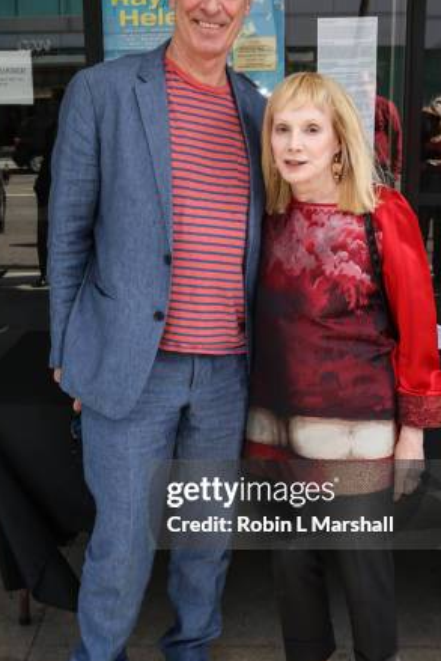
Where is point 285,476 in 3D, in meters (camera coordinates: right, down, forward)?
(0.15, 0.35, 2.25)

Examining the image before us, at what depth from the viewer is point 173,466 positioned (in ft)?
7.72

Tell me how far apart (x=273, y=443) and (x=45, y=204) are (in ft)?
7.64

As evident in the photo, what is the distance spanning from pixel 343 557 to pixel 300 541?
12 centimetres

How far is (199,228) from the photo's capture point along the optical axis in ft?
7.10

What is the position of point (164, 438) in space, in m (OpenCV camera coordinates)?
(-0.13, 0.26, 2.28)

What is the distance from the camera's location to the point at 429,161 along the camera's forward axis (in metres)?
4.10

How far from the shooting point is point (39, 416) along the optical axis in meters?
2.73

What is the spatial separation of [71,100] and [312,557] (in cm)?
121

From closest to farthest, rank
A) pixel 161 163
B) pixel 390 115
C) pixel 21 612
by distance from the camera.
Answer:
pixel 161 163, pixel 21 612, pixel 390 115

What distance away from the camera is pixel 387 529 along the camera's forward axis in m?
2.22

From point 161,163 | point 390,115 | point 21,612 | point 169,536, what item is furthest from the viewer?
point 390,115

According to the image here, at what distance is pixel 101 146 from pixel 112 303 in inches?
13.7

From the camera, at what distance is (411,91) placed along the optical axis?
4.00 meters

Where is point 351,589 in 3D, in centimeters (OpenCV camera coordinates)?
(31, 61, 223)

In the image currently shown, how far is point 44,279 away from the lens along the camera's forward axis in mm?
4365

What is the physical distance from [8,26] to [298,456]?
8.84ft

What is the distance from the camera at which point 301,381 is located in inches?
84.4

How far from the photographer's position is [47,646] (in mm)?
2836

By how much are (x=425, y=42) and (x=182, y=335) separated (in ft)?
7.68

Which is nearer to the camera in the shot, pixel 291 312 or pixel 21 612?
pixel 291 312

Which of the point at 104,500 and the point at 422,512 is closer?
the point at 104,500

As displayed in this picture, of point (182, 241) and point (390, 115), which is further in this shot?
point (390, 115)
